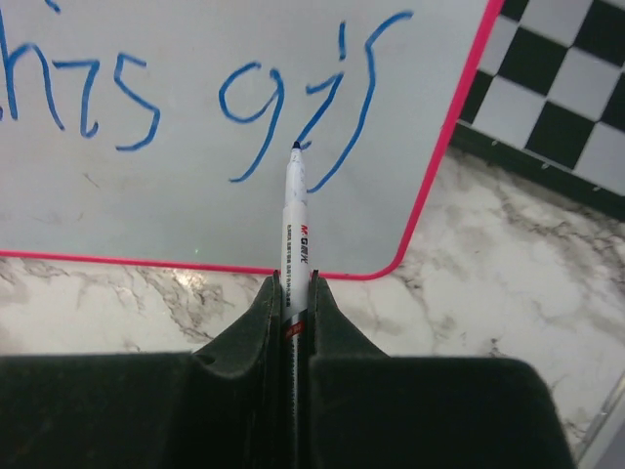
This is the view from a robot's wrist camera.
Point 558,75 or point 269,360, which one's closer?
Answer:
Point 269,360
Of point 50,148 and point 472,88, which sits deeper in the scene?
Answer:
Point 472,88
Measure point 224,168 to point 501,118, straight line.
Answer:
Around 6.9 inches
Of point 501,118 and point 224,168, is the latter farther from the camera? True or false?
Answer:
False
Give the depth of point 604,271 relative to the camera.
Answer:
Around 10.3 inches
